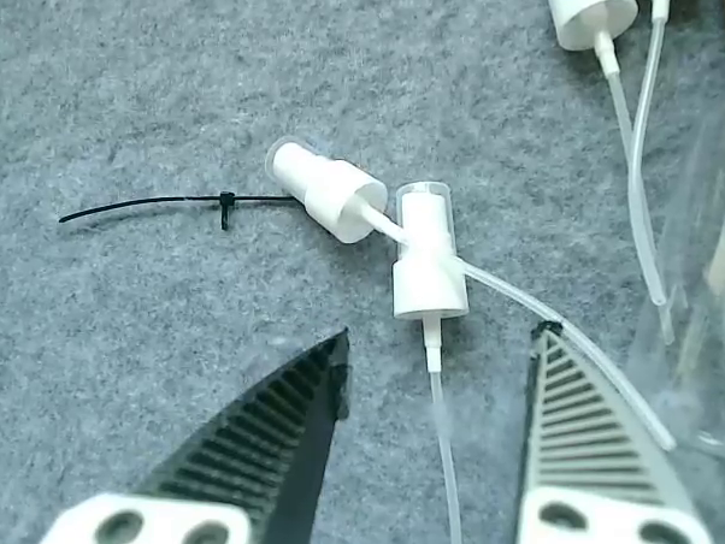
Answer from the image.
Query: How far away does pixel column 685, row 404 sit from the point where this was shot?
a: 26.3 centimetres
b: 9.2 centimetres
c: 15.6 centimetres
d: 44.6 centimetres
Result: c
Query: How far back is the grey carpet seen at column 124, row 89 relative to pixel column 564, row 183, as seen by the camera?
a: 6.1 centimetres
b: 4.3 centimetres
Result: a
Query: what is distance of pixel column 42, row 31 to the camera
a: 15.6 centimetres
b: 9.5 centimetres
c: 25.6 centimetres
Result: c
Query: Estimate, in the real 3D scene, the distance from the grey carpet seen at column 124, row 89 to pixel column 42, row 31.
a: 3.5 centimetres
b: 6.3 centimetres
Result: b
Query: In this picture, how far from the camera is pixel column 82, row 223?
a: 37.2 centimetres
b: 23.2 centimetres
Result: b
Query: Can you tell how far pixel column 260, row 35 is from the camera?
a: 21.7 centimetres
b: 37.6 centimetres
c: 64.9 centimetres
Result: a
